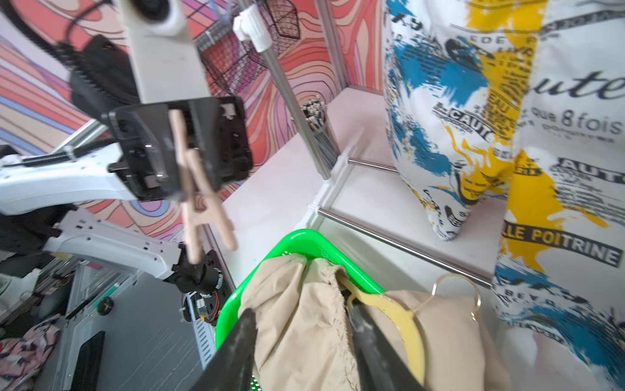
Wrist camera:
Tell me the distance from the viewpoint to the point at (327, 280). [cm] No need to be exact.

roughly 37 cm

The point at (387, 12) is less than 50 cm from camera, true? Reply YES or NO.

YES

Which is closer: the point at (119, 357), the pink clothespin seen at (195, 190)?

the pink clothespin seen at (195, 190)

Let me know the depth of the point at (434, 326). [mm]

roughly 264 mm

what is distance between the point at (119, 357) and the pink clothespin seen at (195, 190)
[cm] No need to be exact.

roughly 75 cm

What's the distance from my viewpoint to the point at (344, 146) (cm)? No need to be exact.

roughly 68 cm

